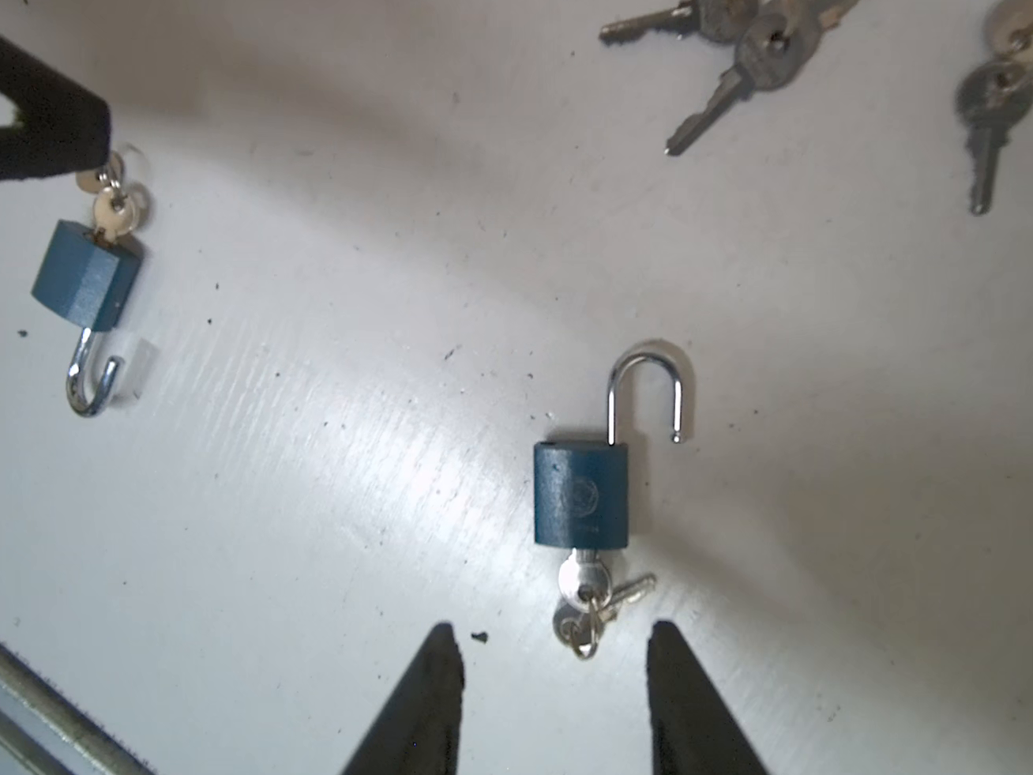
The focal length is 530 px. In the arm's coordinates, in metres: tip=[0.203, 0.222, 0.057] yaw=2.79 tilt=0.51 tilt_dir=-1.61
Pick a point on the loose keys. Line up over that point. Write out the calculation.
Loose keys: at (762, 40)
Going straight down, the gripper lands at: (579, 553)
Offset right in the image ≈ 0.047 m
Offset up in the image ≈ 0.123 m
Image right, in the arm's axes = (cos(yaw), sin(yaw)) = (cos(2.79), sin(2.79)) = (-0.939, 0.344)
Image up, in the arm's axes = (-sin(yaw), cos(yaw)) = (-0.344, -0.939)
Move = offset right × image right + offset up × image up = 0.047 × (-0.939, 0.344) + 0.123 × (-0.344, -0.939) = (-0.086, -0.099) m
Goal = tip + move = (0.203, 0.222) + (-0.086, -0.099) = (0.117, 0.123) m
Length of the move = √((-0.086)² + (-0.099)²) = 0.131 m
Lined up before the move (within 0.02 m)? 0.131 ≥ 0.02, so no
